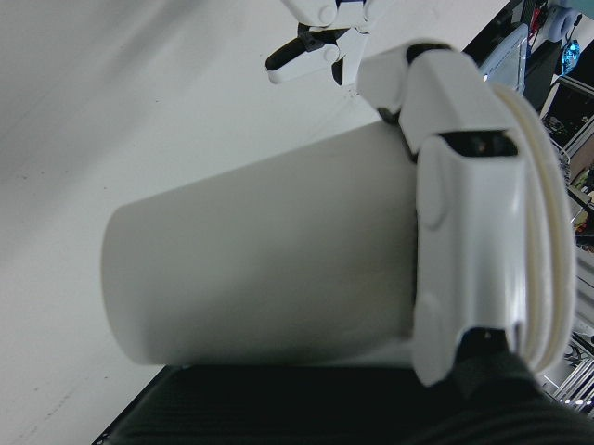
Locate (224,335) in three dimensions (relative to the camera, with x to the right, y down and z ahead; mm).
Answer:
(-20, 30, 116)

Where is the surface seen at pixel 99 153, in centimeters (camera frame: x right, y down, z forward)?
(-16.7, -6.1, 36.2)

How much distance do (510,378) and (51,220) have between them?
38.6cm

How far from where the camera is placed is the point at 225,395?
103mm

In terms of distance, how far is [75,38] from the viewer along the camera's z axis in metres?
0.296

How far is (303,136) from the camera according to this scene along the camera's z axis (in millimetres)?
527

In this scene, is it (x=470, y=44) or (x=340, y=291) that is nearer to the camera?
(x=340, y=291)

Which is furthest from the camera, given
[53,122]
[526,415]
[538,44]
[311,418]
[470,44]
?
[538,44]

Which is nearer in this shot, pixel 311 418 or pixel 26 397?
pixel 311 418

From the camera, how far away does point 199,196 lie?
0.131m

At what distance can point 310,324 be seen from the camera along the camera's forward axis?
0.112 meters

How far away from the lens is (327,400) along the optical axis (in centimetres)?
9.8

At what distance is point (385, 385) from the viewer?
102 mm

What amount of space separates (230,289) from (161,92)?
11.83 inches

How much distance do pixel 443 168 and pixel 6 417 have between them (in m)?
0.574

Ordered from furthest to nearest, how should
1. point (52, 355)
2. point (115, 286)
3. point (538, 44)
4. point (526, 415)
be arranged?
point (538, 44) → point (52, 355) → point (115, 286) → point (526, 415)

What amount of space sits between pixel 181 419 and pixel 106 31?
0.986ft

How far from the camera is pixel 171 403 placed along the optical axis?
0.101 meters

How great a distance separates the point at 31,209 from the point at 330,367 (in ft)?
1.094

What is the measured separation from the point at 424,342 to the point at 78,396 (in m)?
0.571

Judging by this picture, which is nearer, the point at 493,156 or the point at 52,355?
the point at 493,156

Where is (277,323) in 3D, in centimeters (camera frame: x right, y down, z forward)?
(-0.5, 2.6, 11.3)

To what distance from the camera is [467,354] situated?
8.1 cm
